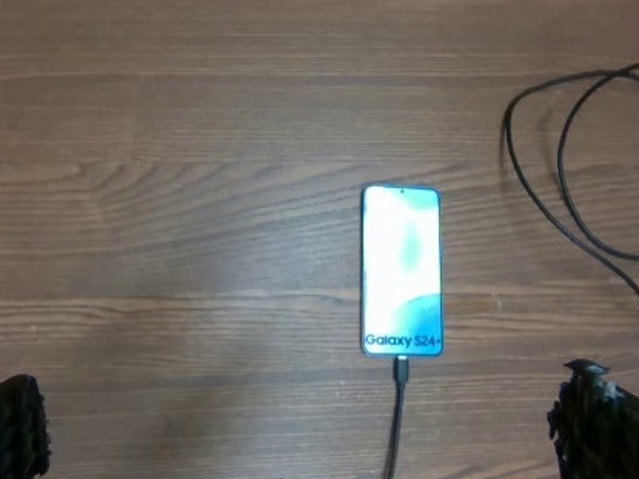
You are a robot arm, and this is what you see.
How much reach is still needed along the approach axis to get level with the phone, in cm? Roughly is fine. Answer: I'd say 34 cm.
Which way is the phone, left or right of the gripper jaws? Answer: The phone? right.
